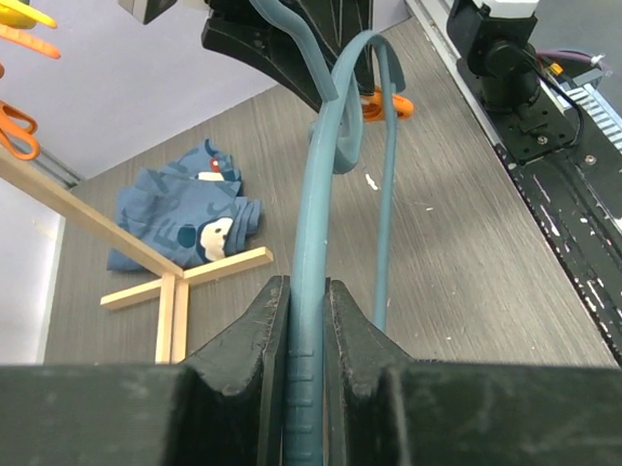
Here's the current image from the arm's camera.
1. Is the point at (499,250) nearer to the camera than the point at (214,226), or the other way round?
The point at (499,250).
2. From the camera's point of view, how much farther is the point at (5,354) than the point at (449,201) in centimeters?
Approx. 13.3 centimetres.
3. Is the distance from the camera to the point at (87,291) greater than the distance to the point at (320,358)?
Yep.
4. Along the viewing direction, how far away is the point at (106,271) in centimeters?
Approx. 74.2 centimetres.
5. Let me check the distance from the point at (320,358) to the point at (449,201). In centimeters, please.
Approx. 47.1 centimetres.
